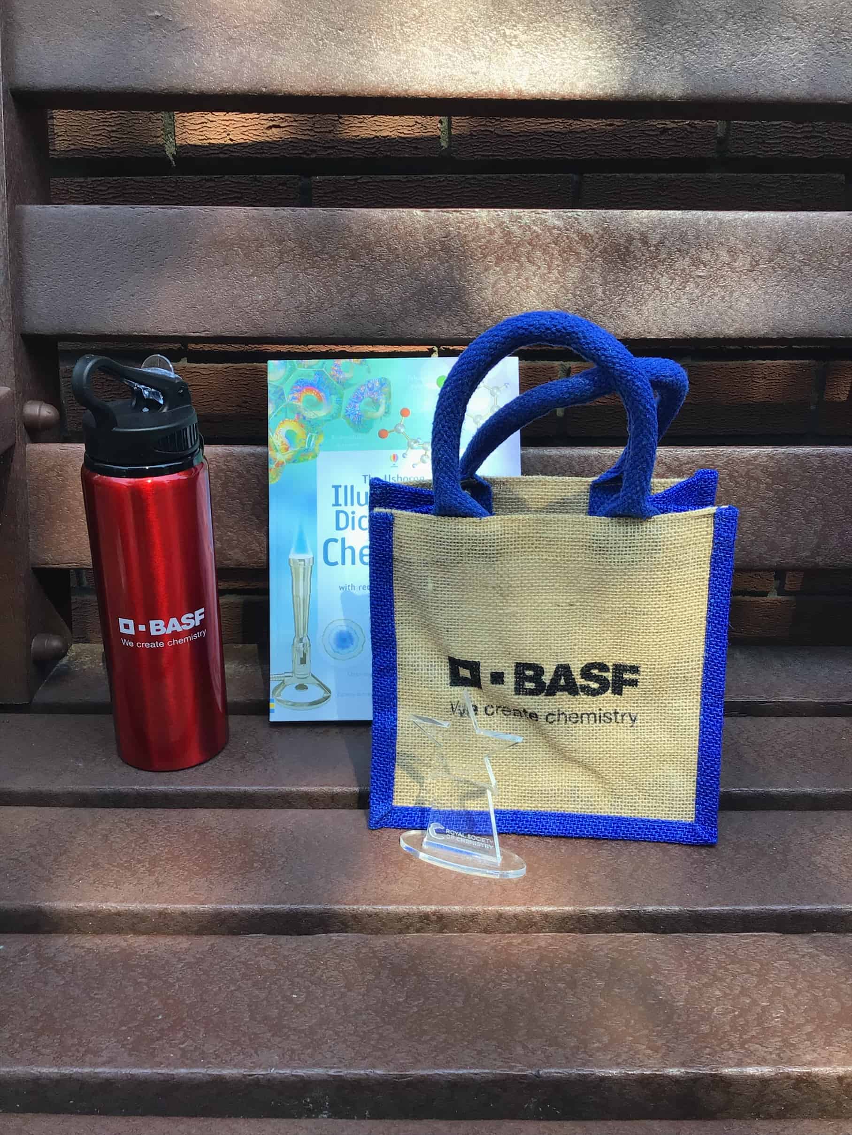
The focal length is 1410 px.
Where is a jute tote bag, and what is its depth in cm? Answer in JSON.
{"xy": [552, 611], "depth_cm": 82.8}
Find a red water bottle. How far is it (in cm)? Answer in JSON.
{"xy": [153, 563], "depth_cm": 84.7}
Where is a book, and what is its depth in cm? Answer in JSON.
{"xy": [332, 511], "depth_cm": 96.4}
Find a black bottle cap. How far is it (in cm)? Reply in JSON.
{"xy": [138, 419], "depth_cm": 81.8}
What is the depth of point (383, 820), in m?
0.858
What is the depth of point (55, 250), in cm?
95.3
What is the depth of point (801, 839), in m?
0.852
